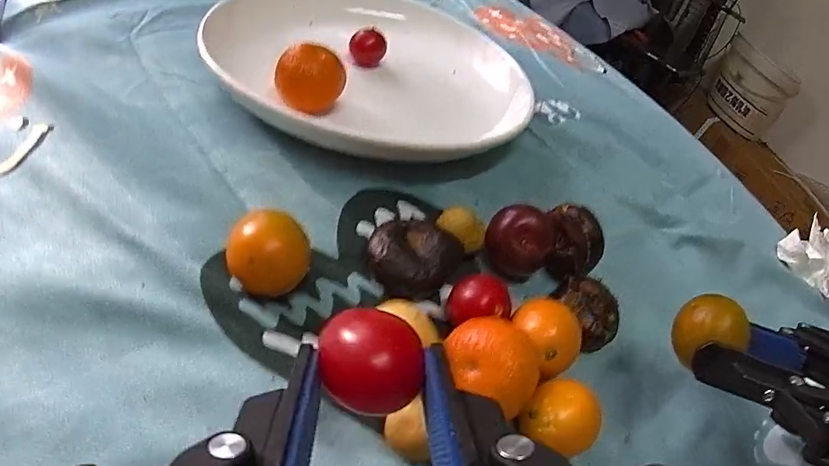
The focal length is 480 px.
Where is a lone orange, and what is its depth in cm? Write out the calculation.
Pixel: (267, 252)
Edge pixels: (236, 221), (299, 285)
Size in the image = sqrt((299 - 236)^2 + (285 - 221)^2) = 90 px
Physical size ≈ 3.9 cm
Distance from the camera = focal length * physical size / size in the image = 480 * 3.9 / 90 = 20.8 cm
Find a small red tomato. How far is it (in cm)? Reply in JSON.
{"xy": [368, 46], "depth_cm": 35.3}
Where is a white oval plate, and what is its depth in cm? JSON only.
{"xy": [447, 116], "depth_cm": 34.6}
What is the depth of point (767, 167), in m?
1.023
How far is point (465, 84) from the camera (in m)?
0.391
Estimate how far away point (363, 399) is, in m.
0.124
